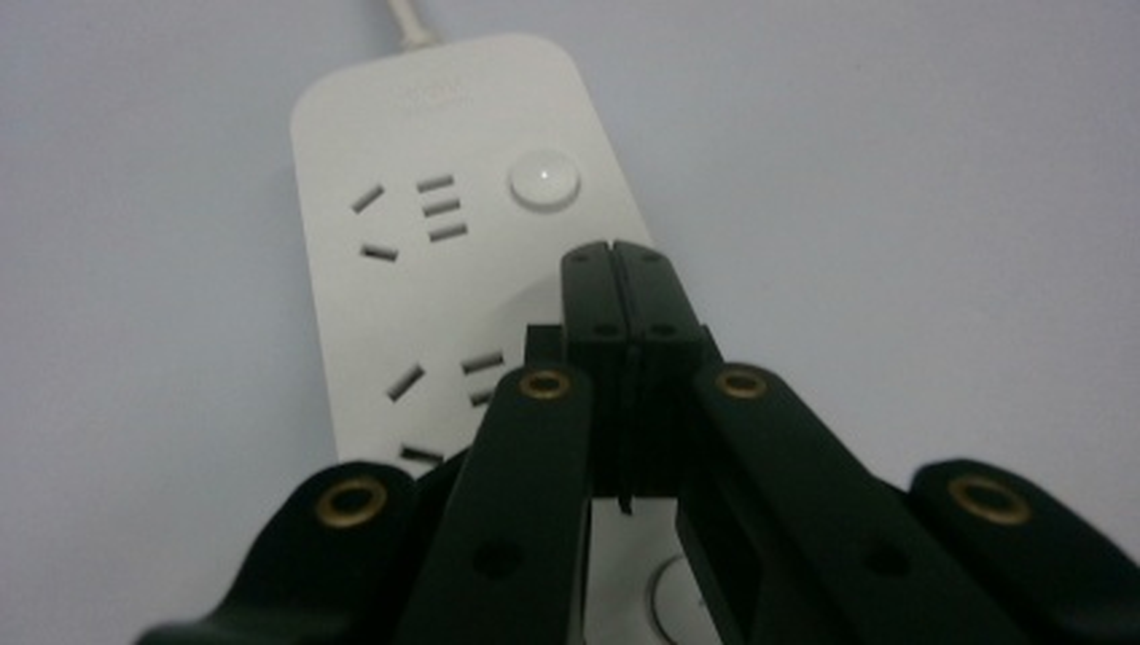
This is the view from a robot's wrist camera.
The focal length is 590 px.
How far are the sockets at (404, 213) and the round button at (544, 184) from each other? About 30 millimeters.
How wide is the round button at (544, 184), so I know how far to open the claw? About 15 millimeters.
